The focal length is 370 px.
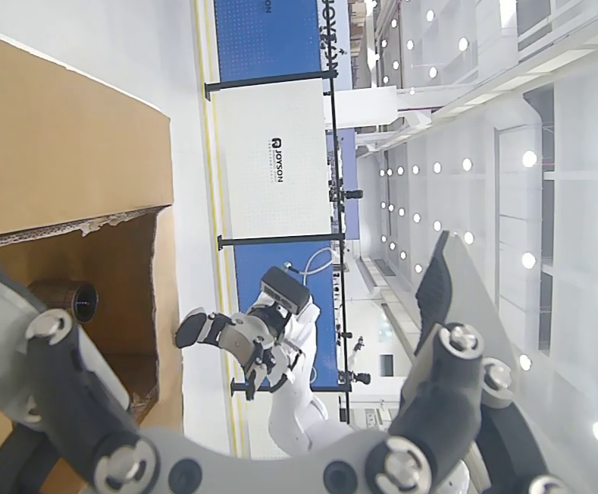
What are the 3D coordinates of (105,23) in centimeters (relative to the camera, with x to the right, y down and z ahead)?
(-91.5, -105.9, 155.6)

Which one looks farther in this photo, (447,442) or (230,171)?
(230,171)

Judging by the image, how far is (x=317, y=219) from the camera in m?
3.171

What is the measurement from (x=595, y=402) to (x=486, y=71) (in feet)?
13.880

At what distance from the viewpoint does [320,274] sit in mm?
3288

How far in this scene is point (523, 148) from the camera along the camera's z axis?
16.102 ft

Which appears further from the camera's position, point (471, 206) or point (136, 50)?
point (471, 206)

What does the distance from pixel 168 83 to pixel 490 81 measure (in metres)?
4.064

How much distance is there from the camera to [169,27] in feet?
7.455

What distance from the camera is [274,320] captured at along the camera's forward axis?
548 mm

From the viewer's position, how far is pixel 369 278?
7108mm

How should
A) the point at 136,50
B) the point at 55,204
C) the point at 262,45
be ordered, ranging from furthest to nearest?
the point at 262,45 > the point at 136,50 > the point at 55,204

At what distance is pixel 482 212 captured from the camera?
5741 millimetres

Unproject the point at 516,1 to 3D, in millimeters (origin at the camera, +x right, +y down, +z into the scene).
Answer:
(2717, -3039, 4385)

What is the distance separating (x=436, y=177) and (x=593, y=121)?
2.833 metres

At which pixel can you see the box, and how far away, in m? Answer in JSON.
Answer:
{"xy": [67, 135], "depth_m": 0.249}

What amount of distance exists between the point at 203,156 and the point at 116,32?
133.3cm

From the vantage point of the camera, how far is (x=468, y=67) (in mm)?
5303
